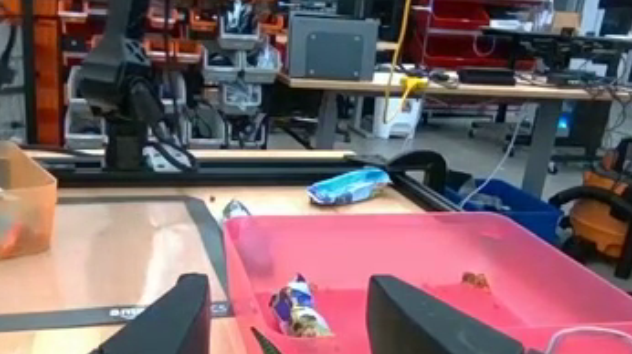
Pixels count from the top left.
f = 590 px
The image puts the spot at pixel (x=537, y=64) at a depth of 3.76 meters.
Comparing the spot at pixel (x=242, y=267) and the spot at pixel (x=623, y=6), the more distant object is the spot at pixel (x=623, y=6).
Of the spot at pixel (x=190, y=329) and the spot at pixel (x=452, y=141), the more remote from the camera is the spot at pixel (x=452, y=141).
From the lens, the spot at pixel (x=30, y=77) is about 2.45 meters away.
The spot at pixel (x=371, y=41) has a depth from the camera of 2.46 meters.
